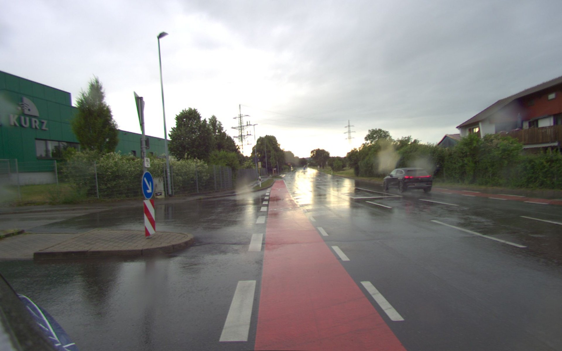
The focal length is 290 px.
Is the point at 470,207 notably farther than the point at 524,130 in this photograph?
No

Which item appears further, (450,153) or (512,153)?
(450,153)

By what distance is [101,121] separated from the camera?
18.6 meters

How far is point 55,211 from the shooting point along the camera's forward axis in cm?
1302

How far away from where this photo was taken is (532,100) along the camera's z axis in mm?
27775

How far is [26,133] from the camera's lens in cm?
2154

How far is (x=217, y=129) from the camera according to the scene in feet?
123

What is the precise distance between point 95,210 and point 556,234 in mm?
23488

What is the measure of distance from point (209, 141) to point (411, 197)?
702 inches

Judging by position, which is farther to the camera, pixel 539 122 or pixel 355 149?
pixel 355 149

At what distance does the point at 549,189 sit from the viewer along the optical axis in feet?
51.0

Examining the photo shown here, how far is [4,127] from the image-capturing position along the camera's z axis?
2013 cm

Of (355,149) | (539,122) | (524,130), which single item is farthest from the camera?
(355,149)

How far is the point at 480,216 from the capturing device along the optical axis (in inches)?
801

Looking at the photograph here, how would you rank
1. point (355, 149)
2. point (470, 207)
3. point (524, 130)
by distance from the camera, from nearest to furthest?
point (470, 207) < point (524, 130) < point (355, 149)

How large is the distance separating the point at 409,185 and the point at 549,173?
6.97m

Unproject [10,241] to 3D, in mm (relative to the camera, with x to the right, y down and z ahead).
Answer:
(-6336, 1542, 6938)

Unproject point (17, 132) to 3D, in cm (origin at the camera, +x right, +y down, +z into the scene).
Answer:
(-1854, -297, 2091)

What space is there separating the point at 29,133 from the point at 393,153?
3538 cm

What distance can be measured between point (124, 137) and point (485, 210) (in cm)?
4084

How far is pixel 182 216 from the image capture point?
2031 cm

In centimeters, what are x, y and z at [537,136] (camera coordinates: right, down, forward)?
(2167, -306, 2422)

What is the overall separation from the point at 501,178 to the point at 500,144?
7.00 ft
